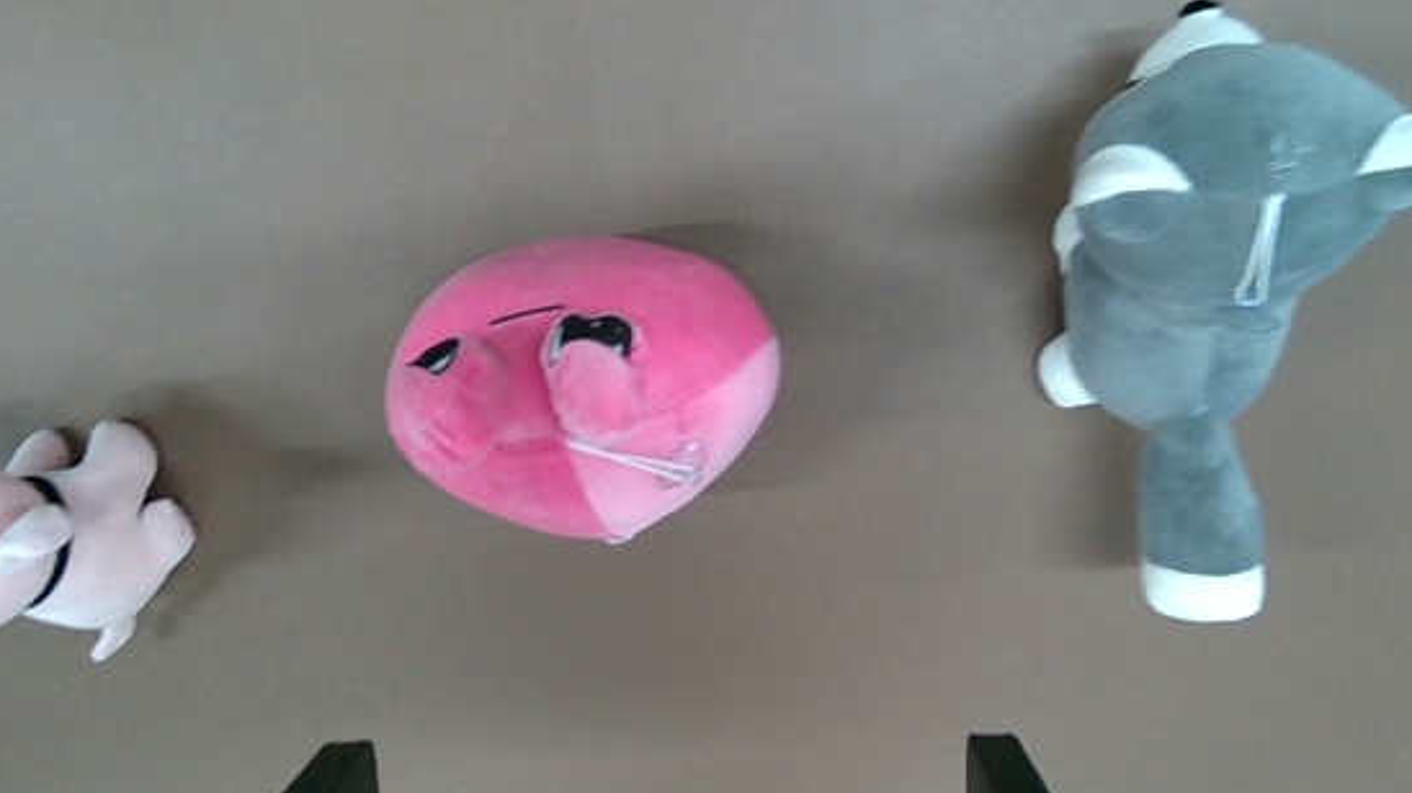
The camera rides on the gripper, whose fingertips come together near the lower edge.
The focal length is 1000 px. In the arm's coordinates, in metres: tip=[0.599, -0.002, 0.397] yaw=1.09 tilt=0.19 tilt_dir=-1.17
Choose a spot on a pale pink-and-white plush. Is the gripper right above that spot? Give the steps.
Pale pink-and-white plush: pixel (27, 536)
Spot straight below the gripper: (801, 312)
Error right in the image ≈ -0.357 m
Error up in the image ≈ -0.083 m
Image right, in the arm's axes = (cos(yaw), sin(yaw)) = (cos(1.09), sin(1.09)) = (0.462, 0.887)
Image up, in the arm's axes = (-sin(yaw), cos(yaw)) = (-0.887, 0.462)
Move = error right · image right + error up · image up = -0.357 · (0.462, 0.887) + (-0.083) · (-0.887, 0.462) = (-0.091, -0.355) m
Target = tip + move = (0.599, -0.002) + (-0.091, -0.355) = (0.508, -0.357) m
Length of the move = √((-0.091)² + (-0.355)²) = 0.366 m
Lined up (within 0.02 m)? 0.366 ≥ 0.02, so no
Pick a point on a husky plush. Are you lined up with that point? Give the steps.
Husky plush: pixel (1212, 274)
Spot straight below the gripper: (801, 312)
Error right in the image ≈ 0.167 m
Error up in the image ≈ 0.043 m
Image right, in the arm's axes = (cos(yaw), sin(yaw)) = (cos(1.09), sin(1.09)) = (0.462, 0.887)
Image up, in the arm's axes = (-sin(yaw), cos(yaw)) = (-0.887, 0.462)
Move = error right · image right + error up · image up = 0.167 · (0.462, 0.887) + 0.043 · (-0.887, 0.462) = (0.039, 0.168) m
Target = tip + move = (0.599, -0.002) + (0.039, 0.168) = (0.638, 0.166) m
Length of the move = √(0.039² + 0.168²) = 0.172 m
Lined up (within 0.02 m)? 0.172 ≥ 0.02, so no
